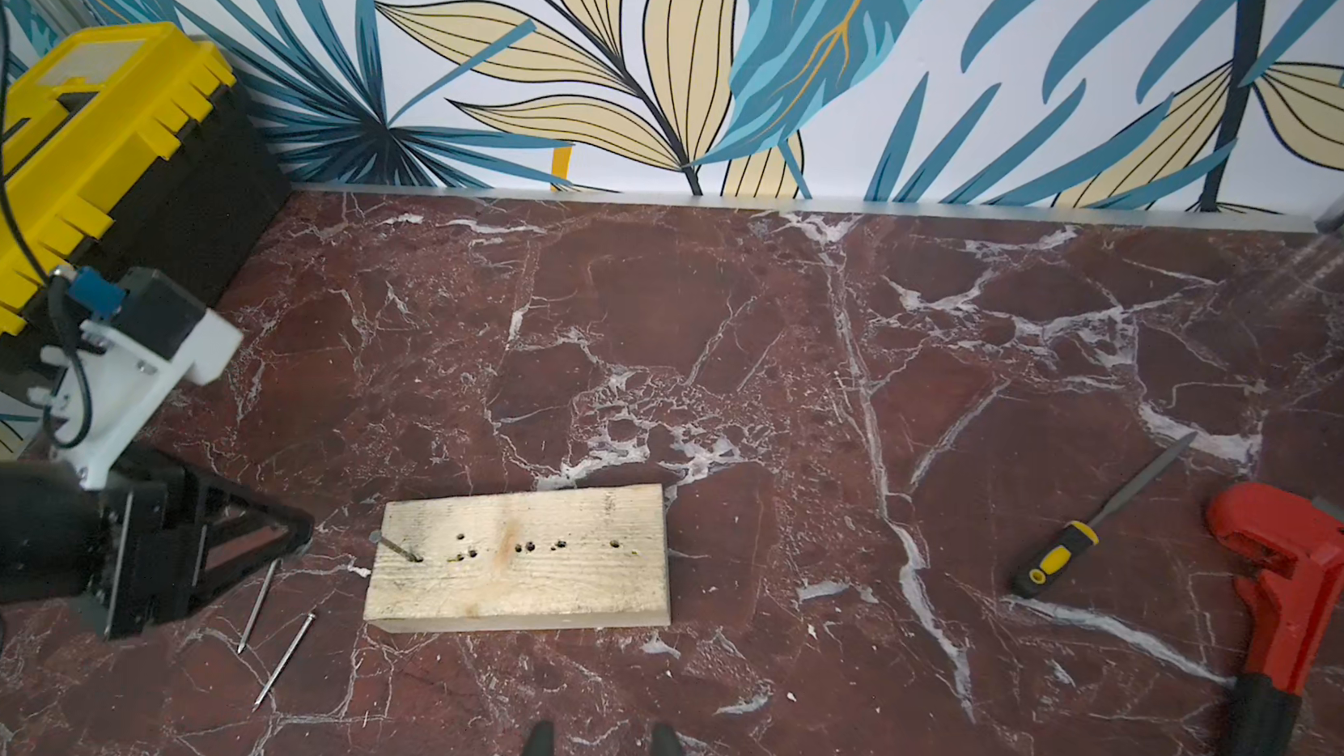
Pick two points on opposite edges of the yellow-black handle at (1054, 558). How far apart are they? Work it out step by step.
Physical span ≈ 6.5 cm
Edges: (1015, 592), (1090, 527)
Span in the image = √((1090 − 1015)² + (592 − 527)²) = 99 px
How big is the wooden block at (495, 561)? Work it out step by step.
Physical span ≈ 20.0 cm
Edges: (374, 567), (665, 554)
Span in the image = √((665 − 374)² + (567 − 554)²) = 291 px
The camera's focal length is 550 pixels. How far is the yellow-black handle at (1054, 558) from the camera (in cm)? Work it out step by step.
Distance = focal length × physical span / span in the image = 550 × 6.5 / 99 = 36.1 cm
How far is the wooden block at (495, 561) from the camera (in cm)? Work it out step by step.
Distance = focal length × physical span / span in the image = 550 × 20.0 / 291 = 37.8 cm
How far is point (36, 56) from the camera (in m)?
0.575
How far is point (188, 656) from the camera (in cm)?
41.2
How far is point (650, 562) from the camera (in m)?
0.348
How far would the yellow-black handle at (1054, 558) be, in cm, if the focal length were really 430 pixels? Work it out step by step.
Distance = focal length × physical span / span in the image = 430 × 6.5 / 99 = 28.2 cm
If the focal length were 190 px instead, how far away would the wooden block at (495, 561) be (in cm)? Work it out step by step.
Distance = focal length × physical span / span in the image = 190 × 20.0 / 291 = 13.1 cm
